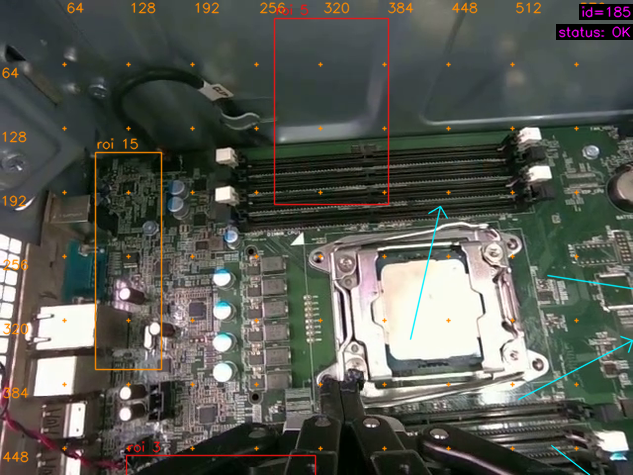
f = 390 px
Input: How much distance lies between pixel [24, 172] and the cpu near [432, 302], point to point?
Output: My estimate is 0.169 m.
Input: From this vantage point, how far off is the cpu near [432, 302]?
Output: It's about 0.177 m away.
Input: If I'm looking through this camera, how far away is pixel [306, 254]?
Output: 0.191 m from the camera.
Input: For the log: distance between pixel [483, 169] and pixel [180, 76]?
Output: My estimate is 0.149 m.
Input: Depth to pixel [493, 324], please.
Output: Roughly 0.175 m from the viewpoint.
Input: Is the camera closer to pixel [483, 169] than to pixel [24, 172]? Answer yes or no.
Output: no
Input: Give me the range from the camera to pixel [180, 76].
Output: Pixel [180, 76] sits about 0.155 m away.
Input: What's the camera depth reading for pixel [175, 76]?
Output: The camera is 0.154 m from pixel [175, 76].
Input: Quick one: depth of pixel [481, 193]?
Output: Around 0.195 m.
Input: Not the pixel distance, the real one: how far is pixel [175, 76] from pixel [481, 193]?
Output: roughly 0.150 m
